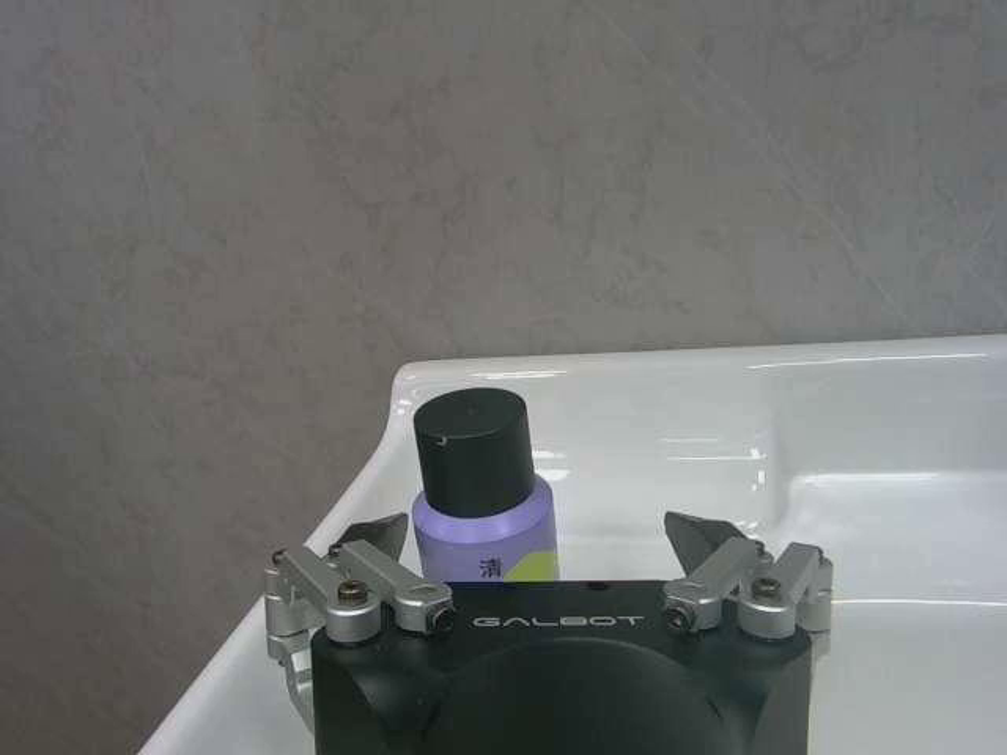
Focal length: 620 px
Is the black cap more than 2 inches wide, edge to edge?
1. No
2. Yes
1. No
Tell me the distance from the camera to the purple bottle.
1. 7.0 inches
2. 3.7 inches
1. 7.0 inches
